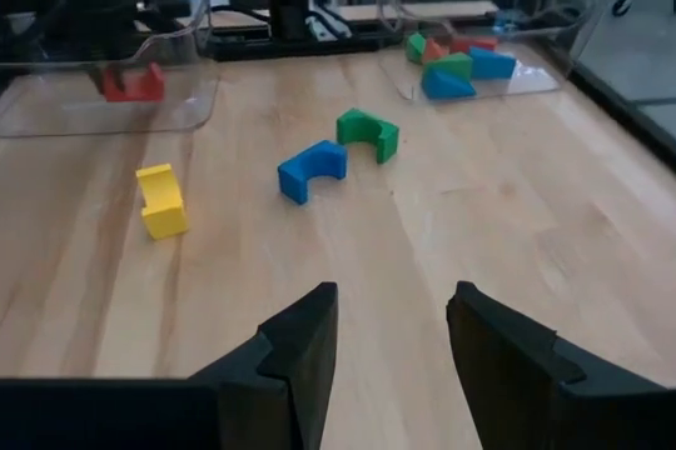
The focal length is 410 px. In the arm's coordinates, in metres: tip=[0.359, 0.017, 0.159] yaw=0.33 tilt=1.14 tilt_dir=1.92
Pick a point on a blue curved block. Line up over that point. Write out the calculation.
Blue curved block: pixel (445, 86)
Going straight down, the gripper lands: below the image
Gap right in the image ≈ 0.087 m
Gap up in the image ≈ 0.409 m
Image right, in the arm's axes = (cos(yaw), sin(yaw)) = (cos(0.33), sin(0.33)) = (0.946, 0.324)
Image up, in the arm's axes = (-sin(yaw), cos(yaw)) = (-0.324, 0.946)
Move = gap right * image right + gap up * image up = 0.087 * (0.946, 0.324) + 0.409 * (-0.324, 0.946) = (-0.050, 0.415) m
New position = tip + move = (0.359, 0.017) + (-0.050, 0.415) = (0.309, 0.432) m
Length of the move = sqrt((-0.050)^2 + 0.415^2) = 0.418 m
Lined up before the move (within 0.02 m)? 0.418 >= 0.02, so no
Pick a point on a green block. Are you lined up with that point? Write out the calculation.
Green block: pixel (361, 126)
Going straight down, the gripper lands: below the image
Gap right in the image ≈ -0.015 m
Gap up in the image ≈ 0.311 m
Image right, in the arm's axes = (cos(yaw), sin(yaw)) = (cos(0.33), sin(0.33)) = (0.946, 0.324)
Image up, in the arm's axes = (-sin(yaw), cos(yaw)) = (-0.324, 0.946)
Move = gap right * image right + gap up * image up = -0.015 * (0.946, 0.324) + 0.311 * (-0.324, 0.946) = (-0.115, 0.289) m
New position = tip + move = (0.359, 0.017) + (-0.115, 0.289) = (0.244, 0.306) m
Length of the move = sqrt((-0.115)^2 + 0.289^2) = 0.311 m
Lined up (within 0.02 m)? 0.311 >= 0.02, so no
